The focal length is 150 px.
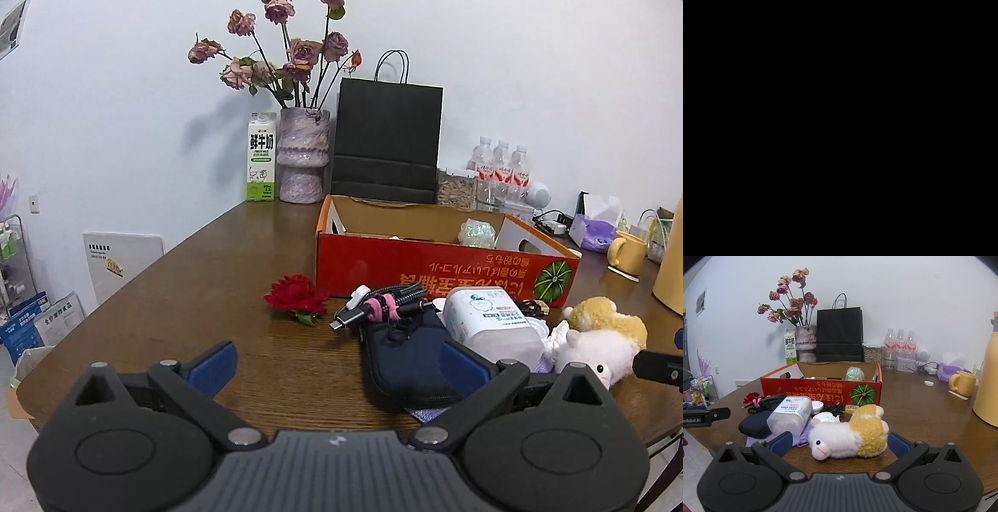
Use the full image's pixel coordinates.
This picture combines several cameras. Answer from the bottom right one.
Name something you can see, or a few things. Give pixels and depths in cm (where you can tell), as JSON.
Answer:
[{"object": "yellow jug", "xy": [987, 378]}, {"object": "white-and-yellow plush sheep", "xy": [850, 437], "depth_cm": 18.9}, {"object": "clear wipes tub", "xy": [790, 415]}, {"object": "red cardboard box", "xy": [809, 392]}, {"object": "yellow mug", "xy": [962, 383], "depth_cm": 40.4}, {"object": "dark navy pouch", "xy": [752, 425], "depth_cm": 23.3}]

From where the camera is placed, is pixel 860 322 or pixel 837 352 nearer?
pixel 860 322

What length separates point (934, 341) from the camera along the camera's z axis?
68.8cm

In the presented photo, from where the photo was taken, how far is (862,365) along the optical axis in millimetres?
516

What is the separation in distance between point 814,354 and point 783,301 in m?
0.472

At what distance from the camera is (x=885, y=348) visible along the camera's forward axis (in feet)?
2.332

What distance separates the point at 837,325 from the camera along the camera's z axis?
706 millimetres

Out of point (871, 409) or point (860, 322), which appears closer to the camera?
point (871, 409)

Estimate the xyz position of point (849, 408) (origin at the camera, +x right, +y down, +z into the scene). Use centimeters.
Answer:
(1.9, 2.2, 32.9)

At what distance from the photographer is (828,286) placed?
0.702 metres

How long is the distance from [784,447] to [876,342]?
0.808 meters

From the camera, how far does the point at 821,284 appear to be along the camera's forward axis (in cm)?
70.1

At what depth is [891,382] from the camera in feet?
1.723

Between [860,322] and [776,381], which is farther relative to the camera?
[860,322]

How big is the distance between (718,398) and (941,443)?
213.6cm

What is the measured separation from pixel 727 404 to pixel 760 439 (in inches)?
10.52

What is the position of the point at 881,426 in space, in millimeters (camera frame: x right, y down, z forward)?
(55, 38, 194)

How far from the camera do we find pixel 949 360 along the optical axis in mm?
533
